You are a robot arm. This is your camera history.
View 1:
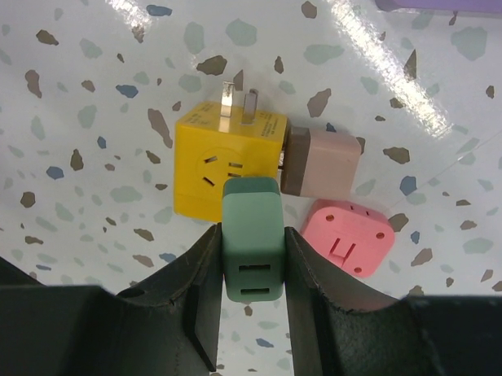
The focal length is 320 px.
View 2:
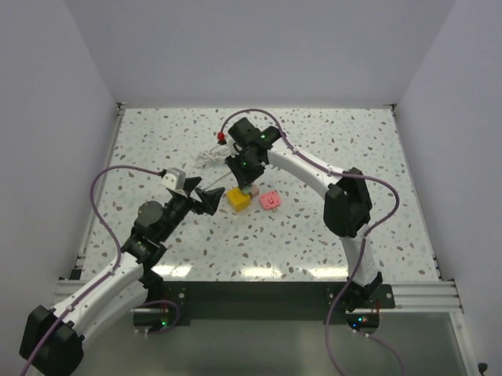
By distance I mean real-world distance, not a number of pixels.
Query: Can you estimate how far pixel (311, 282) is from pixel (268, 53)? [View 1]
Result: My estimate is 6.4 in.
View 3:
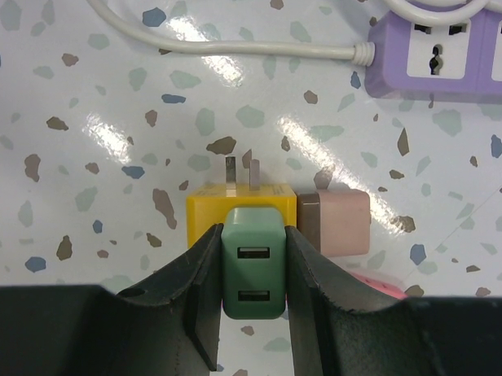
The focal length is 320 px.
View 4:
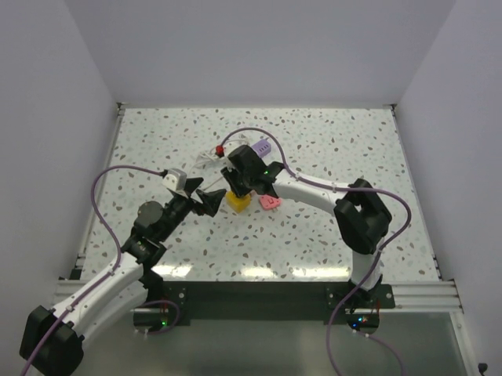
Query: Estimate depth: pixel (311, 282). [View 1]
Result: Estimated at 3.3 in.
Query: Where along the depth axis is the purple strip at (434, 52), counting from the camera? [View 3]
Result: The depth is 7.3 in.
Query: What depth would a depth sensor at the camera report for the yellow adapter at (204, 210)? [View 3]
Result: Looks like 6.6 in.
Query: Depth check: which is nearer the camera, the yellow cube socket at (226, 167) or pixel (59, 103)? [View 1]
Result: Looks like the yellow cube socket at (226, 167).
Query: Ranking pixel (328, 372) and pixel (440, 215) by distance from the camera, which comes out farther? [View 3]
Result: The more distant is pixel (440, 215).
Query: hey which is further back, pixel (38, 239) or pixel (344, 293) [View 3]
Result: I think pixel (38, 239).
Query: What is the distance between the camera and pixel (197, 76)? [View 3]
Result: Its depth is about 8.5 in.
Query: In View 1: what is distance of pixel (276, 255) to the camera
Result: Pixel (276, 255) sits about 5.1 in away.
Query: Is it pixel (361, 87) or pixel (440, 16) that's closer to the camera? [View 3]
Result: That would be pixel (440, 16).
